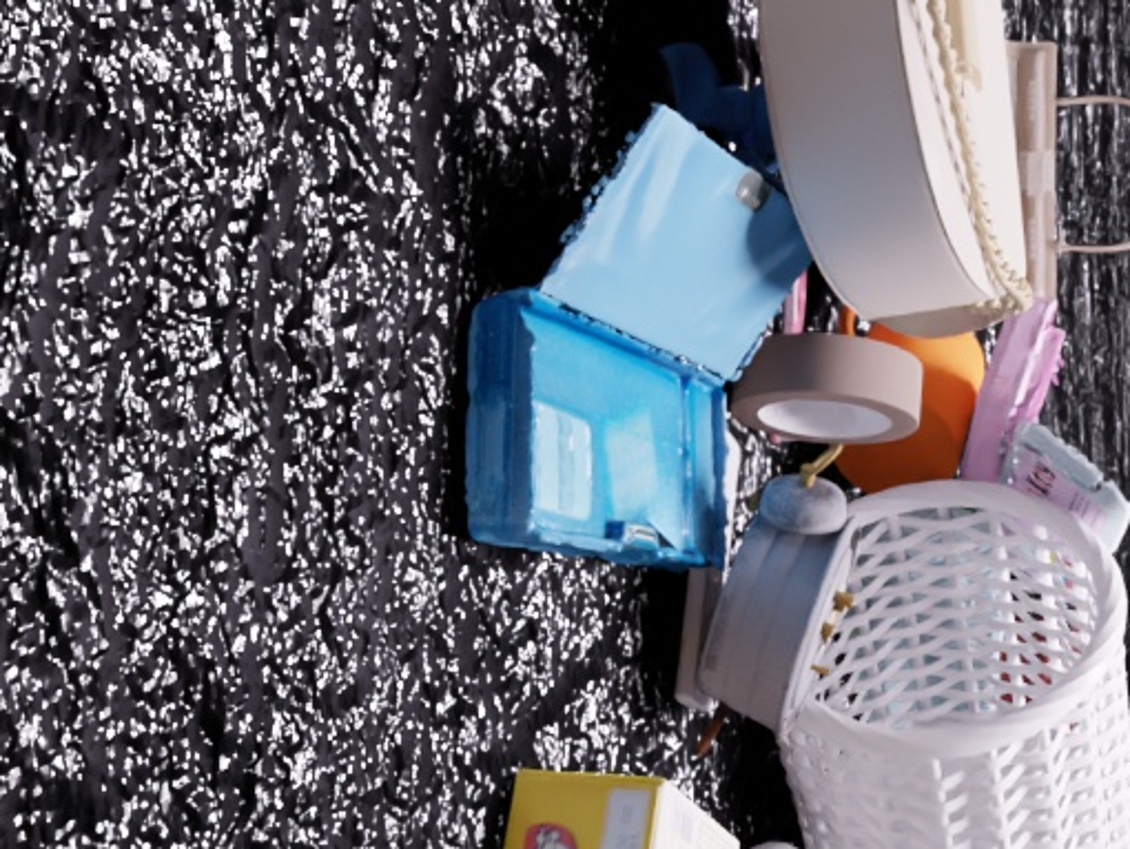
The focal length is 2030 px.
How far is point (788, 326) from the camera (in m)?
1.082
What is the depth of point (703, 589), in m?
0.949
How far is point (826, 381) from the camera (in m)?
0.996
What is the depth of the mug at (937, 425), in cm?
121.3
